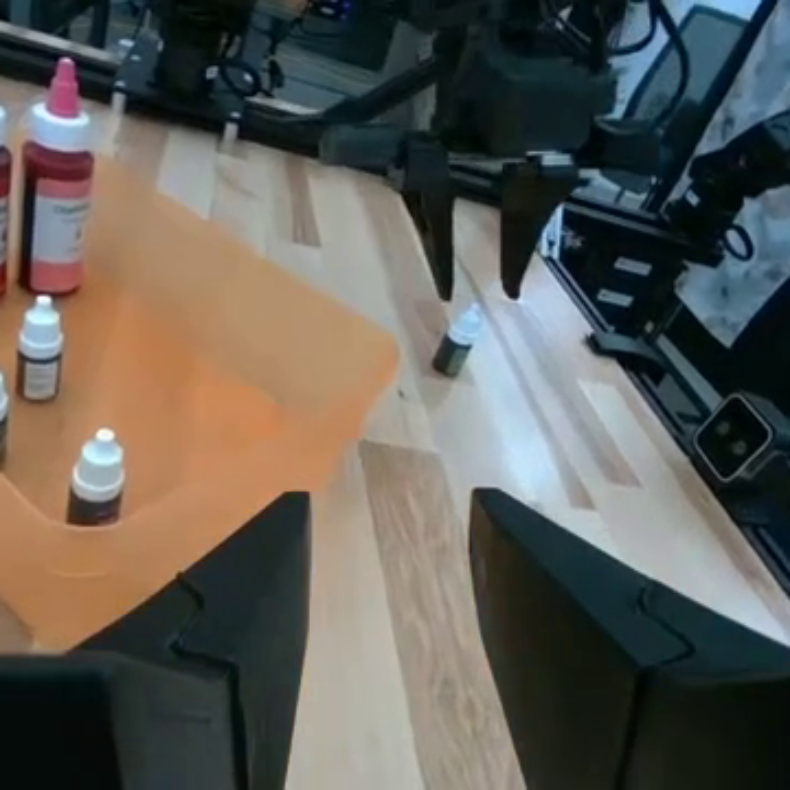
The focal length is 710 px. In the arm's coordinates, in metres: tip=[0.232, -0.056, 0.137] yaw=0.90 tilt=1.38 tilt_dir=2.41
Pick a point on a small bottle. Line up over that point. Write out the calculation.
Small bottle: at (95, 492)
Going straight down, the gripper lands: below the picture
Gap right in the picture ≈ -0.066 m
Gap up in the picture ≈ 0.116 m
Picture right, in the arm's axes = (cos(yaw), sin(yaw)) = (cos(0.90), sin(0.90)) = (0.622, 0.783)
Picture up, in the arm's axes = (-sin(yaw), cos(yaw)) = (-0.783, 0.622)
Move = gap right × picture right + gap up × picture up = -0.066 × (0.622, 0.783) + 0.116 × (-0.783, 0.622) = (-0.132, 0.020) m
Goal = tip + move = (0.232, -0.056) + (-0.132, 0.020) = (0.100, -0.036) m
Distance to move = √((-0.132)² + 0.020²) = 0.134 m
Lined up before moving (within 0.02 m)? 0.134 ≥ 0.02, so no
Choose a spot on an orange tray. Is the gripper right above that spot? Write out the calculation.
Orange tray: at (231, 371)
Going straight down, the gripper lands: below the picture
Gap right in the picture ≈ -0.029 m
Gap up in the picture ≈ 0.260 m
Picture right, in the arm's axes = (cos(yaw), sin(yaw)) = (cos(0.90), sin(0.90)) = (0.622, 0.783)
Picture up, in the arm's axes = (-sin(yaw), cos(yaw)) = (-0.783, 0.622)
Move = gap right × picture right + gap up × picture up = -0.029 × (0.622, 0.783) + 0.260 × (-0.783, 0.622) = (-0.222, 0.139) m
Goal = tip + move = (0.232, -0.056) + (-0.222, 0.139) = (0.010, 0.083) m
Distance to move = √((-0.222)² + 0.139²) = 0.262 m
Lined up (within 0.02 m)? 0.262 ≥ 0.02, so no
